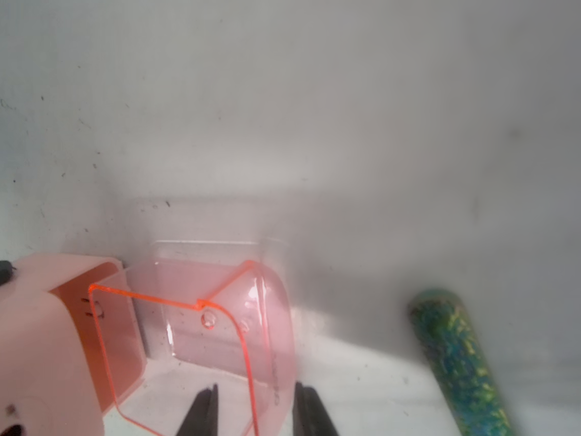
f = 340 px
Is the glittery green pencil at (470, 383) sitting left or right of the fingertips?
right
